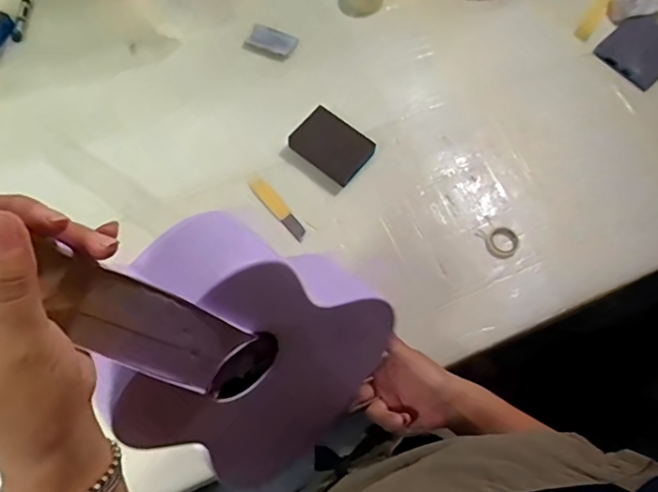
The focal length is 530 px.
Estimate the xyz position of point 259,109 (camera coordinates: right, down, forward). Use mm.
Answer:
(-93, -184, 720)

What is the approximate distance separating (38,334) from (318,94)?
555 mm

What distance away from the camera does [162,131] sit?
732 millimetres

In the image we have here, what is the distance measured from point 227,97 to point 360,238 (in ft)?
0.922

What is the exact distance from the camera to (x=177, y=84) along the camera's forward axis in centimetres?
77.5

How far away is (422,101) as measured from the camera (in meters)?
0.719

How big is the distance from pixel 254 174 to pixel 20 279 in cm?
49.1

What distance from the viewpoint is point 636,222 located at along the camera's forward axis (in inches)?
27.94

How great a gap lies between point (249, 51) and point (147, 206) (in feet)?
0.908

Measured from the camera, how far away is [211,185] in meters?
0.681

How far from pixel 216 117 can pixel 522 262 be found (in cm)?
44.1

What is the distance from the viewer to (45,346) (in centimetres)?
21.5

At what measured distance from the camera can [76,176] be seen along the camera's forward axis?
67.3 centimetres

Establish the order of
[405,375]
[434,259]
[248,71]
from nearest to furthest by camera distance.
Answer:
[405,375]
[434,259]
[248,71]

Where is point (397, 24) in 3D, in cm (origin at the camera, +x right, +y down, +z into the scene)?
(9.7, -31.5, 76.0)

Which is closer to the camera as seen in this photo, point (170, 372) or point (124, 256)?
point (170, 372)

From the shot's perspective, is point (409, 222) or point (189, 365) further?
point (409, 222)

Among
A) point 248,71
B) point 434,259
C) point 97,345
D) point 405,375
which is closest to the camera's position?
point 97,345

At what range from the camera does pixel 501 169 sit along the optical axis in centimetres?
69.8

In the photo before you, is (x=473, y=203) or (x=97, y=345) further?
(x=473, y=203)

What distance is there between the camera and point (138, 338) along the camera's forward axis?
11.14 inches

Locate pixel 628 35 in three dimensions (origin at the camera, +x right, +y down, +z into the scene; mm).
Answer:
(403, -284, 720)

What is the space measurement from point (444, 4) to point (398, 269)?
40.5cm
